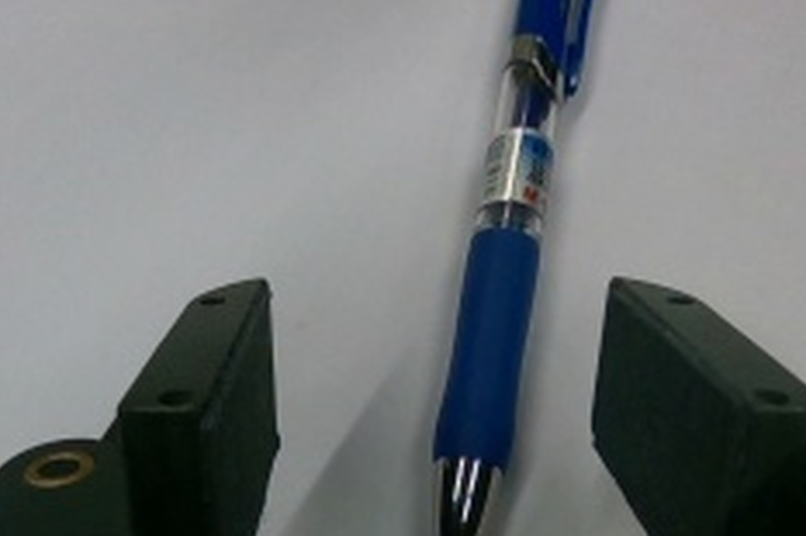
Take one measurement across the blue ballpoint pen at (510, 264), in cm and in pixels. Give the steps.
True size: about 1.1 cm
Edges: (469, 257), (537, 270)
Apparent size = sqrt((537 - 469)^2 + (270 - 257)^2) = 69 px
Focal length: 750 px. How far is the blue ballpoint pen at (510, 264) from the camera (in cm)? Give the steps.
Distance = focal length * true size / apparent size = 750 * 1.1 / 69 = 12.0 cm
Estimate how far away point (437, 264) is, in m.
0.13
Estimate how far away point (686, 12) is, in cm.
14.8
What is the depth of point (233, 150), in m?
0.15
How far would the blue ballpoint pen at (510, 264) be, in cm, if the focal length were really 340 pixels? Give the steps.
Distance = focal length * true size / apparent size = 340 * 1.1 / 69 = 5.4 cm
